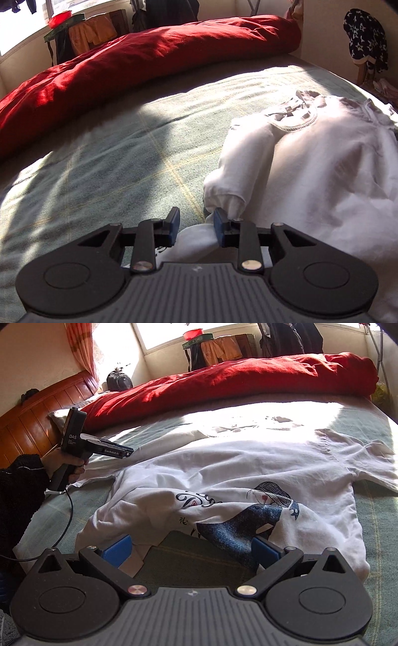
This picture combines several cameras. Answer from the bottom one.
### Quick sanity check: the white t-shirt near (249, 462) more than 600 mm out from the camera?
Nope

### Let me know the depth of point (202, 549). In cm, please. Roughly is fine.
20 cm

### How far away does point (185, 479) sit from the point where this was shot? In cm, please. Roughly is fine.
29 cm

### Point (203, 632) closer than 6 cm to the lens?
Yep

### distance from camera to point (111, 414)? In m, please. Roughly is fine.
0.87 m

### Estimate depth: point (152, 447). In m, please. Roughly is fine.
0.40 m

